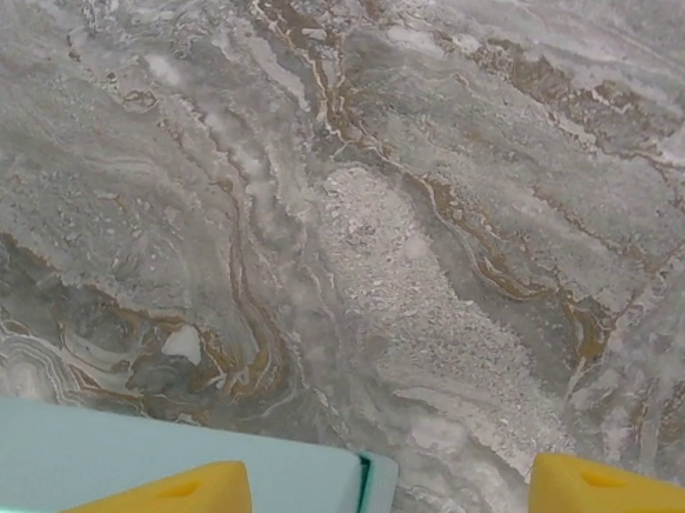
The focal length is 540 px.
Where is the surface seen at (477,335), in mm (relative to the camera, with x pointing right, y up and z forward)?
(65, -38, 254)

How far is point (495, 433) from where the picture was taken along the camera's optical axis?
0.236 metres

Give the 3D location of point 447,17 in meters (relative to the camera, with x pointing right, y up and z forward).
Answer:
(0.065, 0.147, 0.331)

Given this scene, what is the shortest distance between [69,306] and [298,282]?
0.124 meters

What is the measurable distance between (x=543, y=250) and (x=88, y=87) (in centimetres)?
29.3

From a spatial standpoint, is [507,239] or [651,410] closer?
[651,410]

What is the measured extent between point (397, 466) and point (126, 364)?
146 millimetres

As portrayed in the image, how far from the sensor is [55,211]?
32.1cm

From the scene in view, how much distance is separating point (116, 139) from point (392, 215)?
0.572ft

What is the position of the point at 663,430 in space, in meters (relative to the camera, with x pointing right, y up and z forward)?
(0.143, -0.077, 0.224)

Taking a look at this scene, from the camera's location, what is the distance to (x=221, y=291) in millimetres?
285

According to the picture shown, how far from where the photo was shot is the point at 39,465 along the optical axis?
14.8cm

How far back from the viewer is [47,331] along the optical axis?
0.959 feet

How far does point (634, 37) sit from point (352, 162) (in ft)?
0.594

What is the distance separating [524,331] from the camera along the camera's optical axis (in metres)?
0.251

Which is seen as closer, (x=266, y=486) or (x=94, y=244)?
(x=266, y=486)

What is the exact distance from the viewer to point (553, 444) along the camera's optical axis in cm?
23.0

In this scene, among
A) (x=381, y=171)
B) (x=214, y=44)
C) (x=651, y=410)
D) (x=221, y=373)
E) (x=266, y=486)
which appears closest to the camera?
(x=266, y=486)

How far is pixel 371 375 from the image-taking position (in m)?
0.256

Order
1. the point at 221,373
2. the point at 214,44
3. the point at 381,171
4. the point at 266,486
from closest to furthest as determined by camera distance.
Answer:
the point at 266,486 < the point at 221,373 < the point at 381,171 < the point at 214,44

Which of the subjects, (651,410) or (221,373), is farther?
(221,373)

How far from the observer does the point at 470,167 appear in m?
0.289

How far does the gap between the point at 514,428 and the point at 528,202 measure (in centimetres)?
11.6
